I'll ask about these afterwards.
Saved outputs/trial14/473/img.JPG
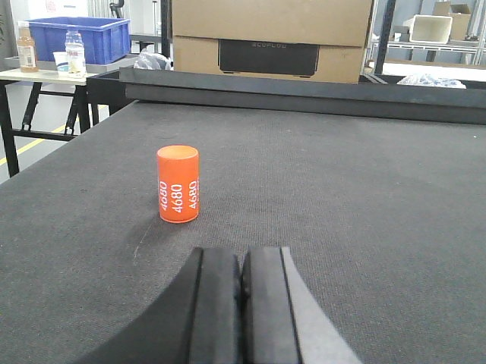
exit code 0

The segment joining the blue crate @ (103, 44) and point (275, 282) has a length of 1.547 m.
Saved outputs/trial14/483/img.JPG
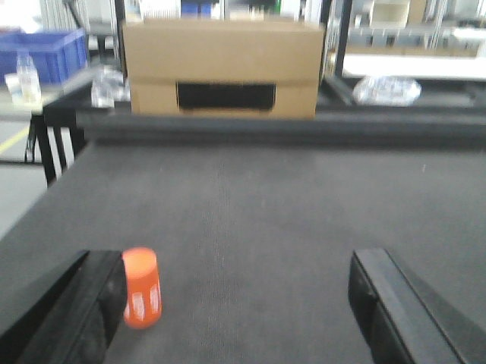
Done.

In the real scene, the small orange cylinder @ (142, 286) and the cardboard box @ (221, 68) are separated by 0.583 m, point to point.
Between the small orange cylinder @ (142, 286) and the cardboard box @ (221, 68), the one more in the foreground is the small orange cylinder.
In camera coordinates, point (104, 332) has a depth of 0.091 m.
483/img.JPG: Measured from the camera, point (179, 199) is 0.696 m away.
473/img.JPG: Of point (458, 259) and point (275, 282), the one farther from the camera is point (458, 259).
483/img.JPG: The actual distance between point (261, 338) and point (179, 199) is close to 0.326 m.
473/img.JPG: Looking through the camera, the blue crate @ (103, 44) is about 1.459 m away.
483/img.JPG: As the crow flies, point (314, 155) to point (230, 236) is 0.375 m.
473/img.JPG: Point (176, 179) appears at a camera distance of 0.399 m.
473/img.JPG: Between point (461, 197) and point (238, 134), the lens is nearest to point (461, 197).
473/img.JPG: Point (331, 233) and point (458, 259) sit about 0.129 m from each other.
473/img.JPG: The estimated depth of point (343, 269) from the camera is 0.363 m.
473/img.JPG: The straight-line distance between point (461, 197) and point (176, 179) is 0.401 m.
